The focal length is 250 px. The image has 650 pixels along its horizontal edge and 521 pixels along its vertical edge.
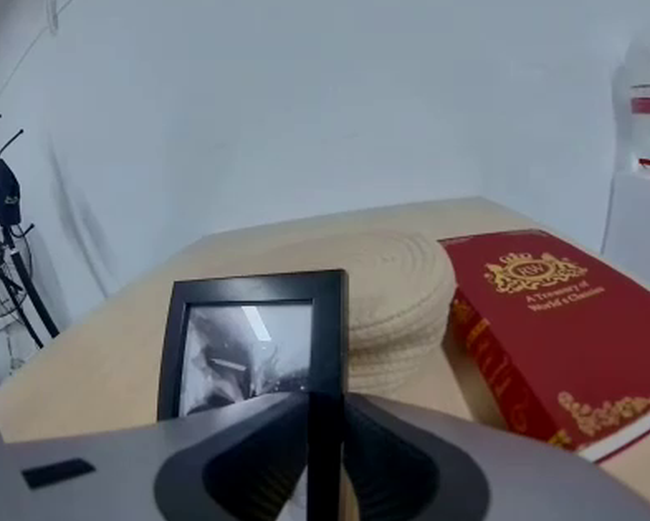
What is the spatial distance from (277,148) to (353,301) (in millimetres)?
772

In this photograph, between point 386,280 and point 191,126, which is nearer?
point 386,280

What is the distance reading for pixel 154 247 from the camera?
100.3 cm

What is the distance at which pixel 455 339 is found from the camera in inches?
8.12

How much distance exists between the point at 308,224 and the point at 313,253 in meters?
0.547

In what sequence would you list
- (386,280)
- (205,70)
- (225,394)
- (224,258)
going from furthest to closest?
1. (205,70)
2. (224,258)
3. (386,280)
4. (225,394)

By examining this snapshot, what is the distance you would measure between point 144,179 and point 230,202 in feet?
1.359

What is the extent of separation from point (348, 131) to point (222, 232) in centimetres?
57.9

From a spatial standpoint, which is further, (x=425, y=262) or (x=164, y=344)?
(x=425, y=262)

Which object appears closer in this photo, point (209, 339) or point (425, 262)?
point (209, 339)

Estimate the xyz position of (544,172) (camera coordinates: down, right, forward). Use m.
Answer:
(-0.312, 0.754, 0.675)

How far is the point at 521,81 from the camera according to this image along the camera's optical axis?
0.579 meters

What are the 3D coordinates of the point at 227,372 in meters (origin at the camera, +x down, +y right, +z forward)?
(0.061, -0.054, 0.124)

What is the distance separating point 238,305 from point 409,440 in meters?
0.104

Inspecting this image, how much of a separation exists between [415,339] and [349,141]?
2.395 feet

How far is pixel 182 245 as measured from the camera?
98.1 centimetres

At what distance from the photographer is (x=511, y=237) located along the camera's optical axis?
0.276 m

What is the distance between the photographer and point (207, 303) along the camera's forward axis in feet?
0.441

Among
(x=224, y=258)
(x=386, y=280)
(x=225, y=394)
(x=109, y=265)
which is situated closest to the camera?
(x=225, y=394)

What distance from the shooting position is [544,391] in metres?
0.096

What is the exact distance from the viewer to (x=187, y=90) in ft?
2.388

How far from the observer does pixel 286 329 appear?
0.400 ft

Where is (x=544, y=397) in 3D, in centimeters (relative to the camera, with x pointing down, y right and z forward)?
(6.9, 11.4, 9.3)
